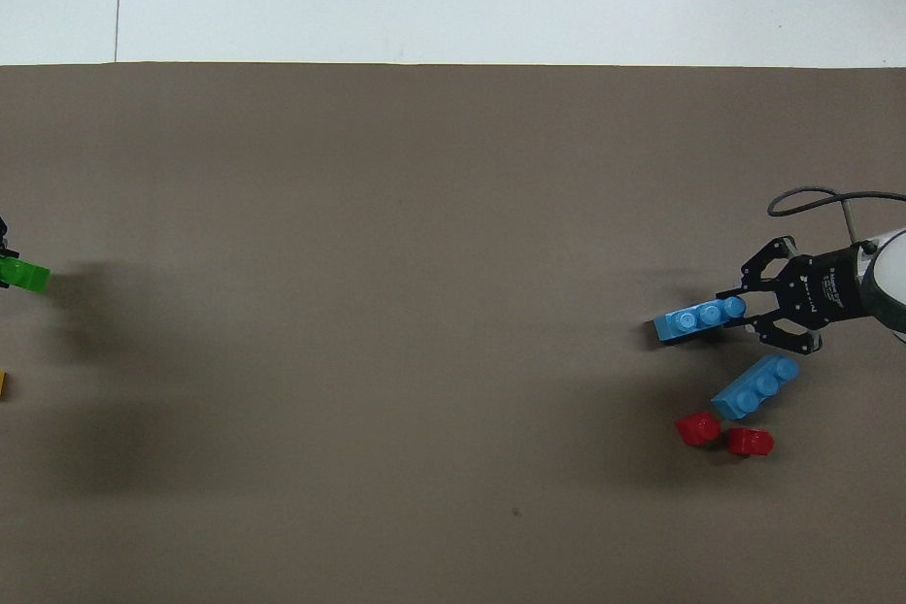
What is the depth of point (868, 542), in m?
0.833
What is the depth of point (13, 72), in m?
0.907
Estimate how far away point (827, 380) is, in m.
0.850
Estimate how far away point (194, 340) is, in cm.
86.2
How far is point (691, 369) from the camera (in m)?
0.850
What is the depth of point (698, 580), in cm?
81.9
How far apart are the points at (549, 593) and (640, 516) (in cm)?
15.1
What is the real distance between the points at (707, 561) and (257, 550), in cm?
55.9
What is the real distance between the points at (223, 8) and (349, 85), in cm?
20.8
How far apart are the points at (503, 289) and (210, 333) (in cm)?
38.6
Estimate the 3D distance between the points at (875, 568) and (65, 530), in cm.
100.2
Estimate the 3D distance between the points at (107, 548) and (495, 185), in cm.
67.5
